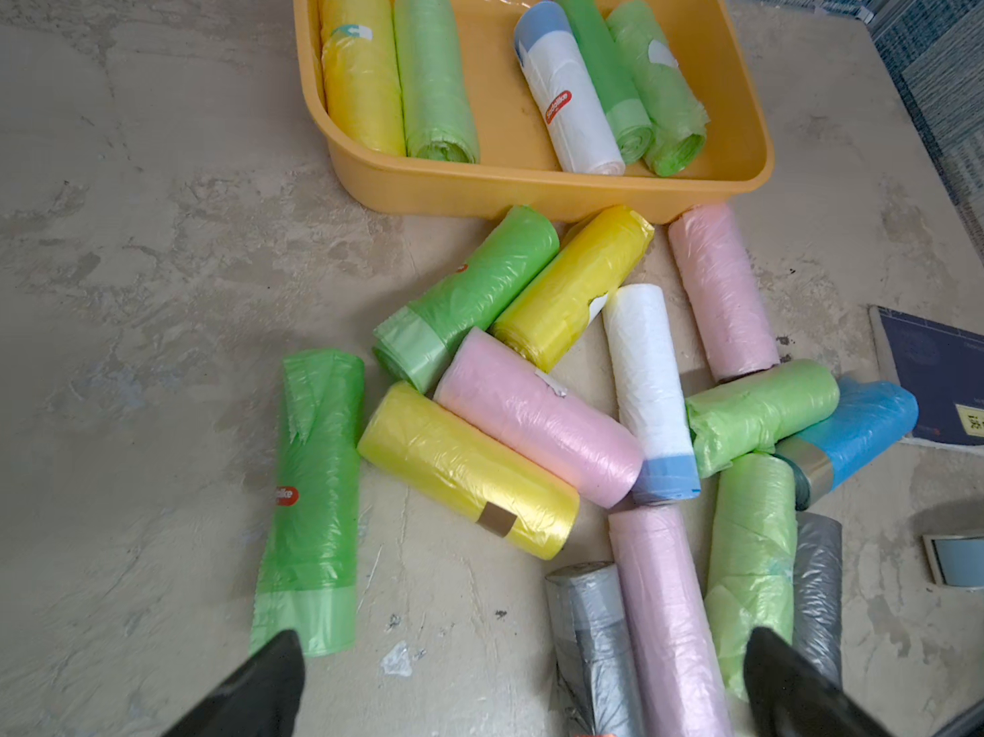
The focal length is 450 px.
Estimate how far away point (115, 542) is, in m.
0.229
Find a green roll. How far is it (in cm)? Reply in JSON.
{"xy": [315, 488], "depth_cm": 22.6}
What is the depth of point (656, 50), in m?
0.380
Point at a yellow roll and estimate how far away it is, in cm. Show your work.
Position in the image: (469, 470)
Opposite edges: (374, 415), (567, 534)
Span in the image = sqrt((567 - 374)^2 + (534 - 415)^2) = 227 px
Real span: about 12.5 cm
Depth = focal length * real span / span in the image = 450 * 12.5 / 227 = 24.8 cm
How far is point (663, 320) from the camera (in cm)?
32.3
